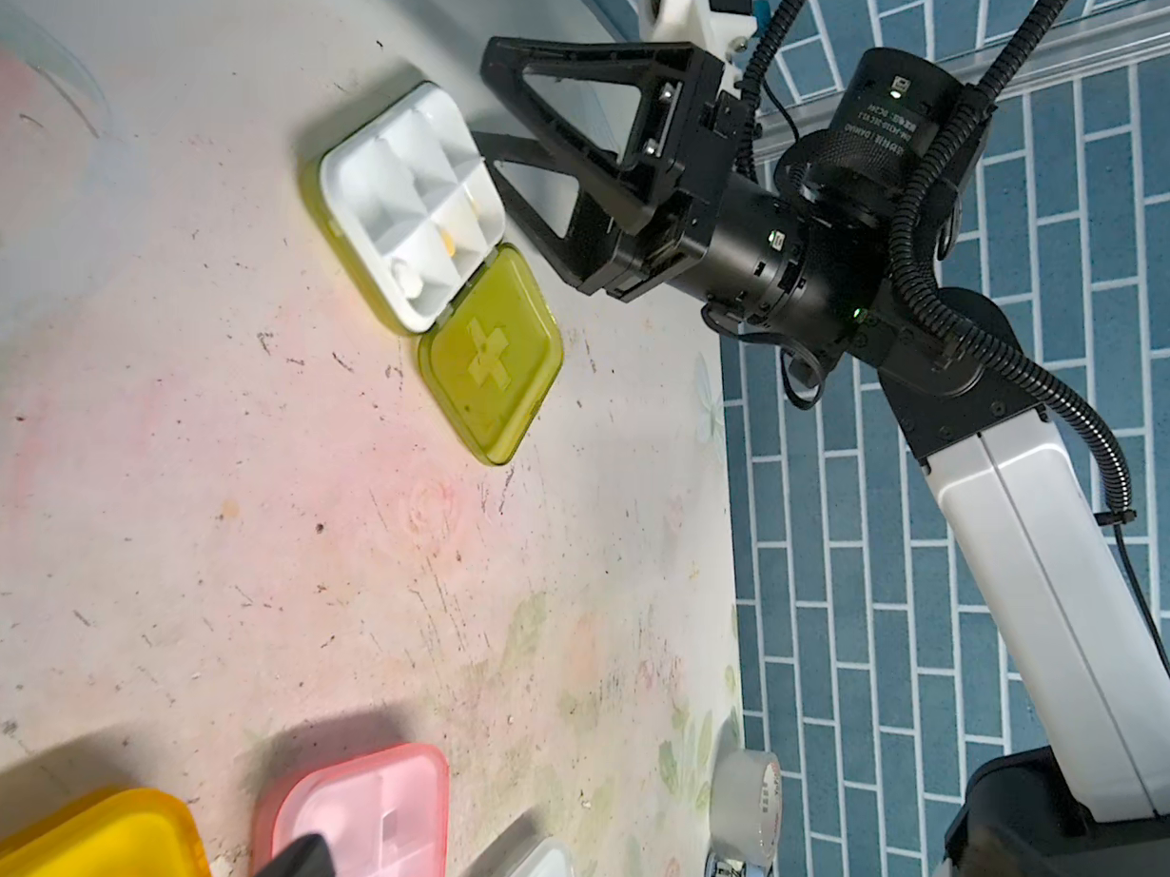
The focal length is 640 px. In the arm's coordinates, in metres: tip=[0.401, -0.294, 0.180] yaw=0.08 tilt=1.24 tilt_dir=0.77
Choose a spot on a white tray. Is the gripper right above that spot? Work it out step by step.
White tray: pixel (406, 183)
Where the gripper would land: (53, 742)
Gap right in the picture ≈ 0.081 m
Gap up in the picture ≈ 0.189 m
Picture right, in the arm's axes = (cos(yaw), sin(yaw)) = (cos(0.08), sin(0.08)) = (0.997, 0.080)
Picture up, in the arm's axes = (-sin(yaw), cos(yaw)) = (-0.080, 0.997)
Move = gap right * picture right + gap up * picture up = 0.081 * (0.997, 0.080) + 0.189 * (-0.080, 0.997) = (0.066, 0.195) m
Target = tip + move = (0.401, -0.294) + (0.066, 0.195) = (0.467, -0.099) m
Distance to move = sqrt(0.066^2 + 0.195^2) = 0.206 m
Lined up (within 0.02 m)? 0.206 >= 0.02, so no
